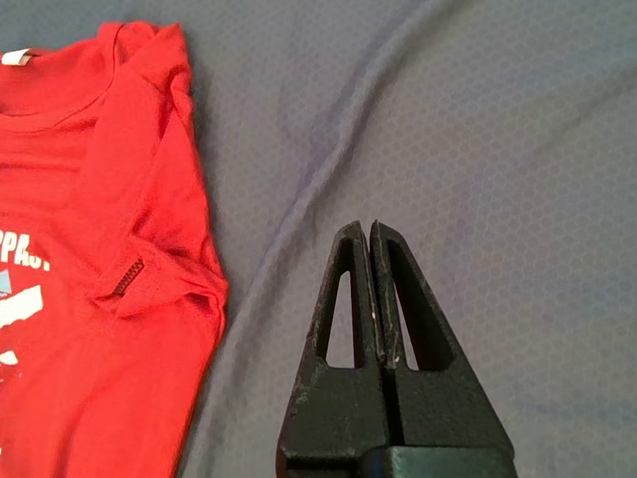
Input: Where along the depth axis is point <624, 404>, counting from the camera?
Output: 24 cm.
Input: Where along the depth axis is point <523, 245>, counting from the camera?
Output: 27 cm.
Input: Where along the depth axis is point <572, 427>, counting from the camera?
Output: 24 cm.
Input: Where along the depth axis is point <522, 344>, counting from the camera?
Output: 26 cm.
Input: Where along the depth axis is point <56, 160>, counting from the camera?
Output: 36 cm.
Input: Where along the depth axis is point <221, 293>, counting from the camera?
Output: 30 cm.
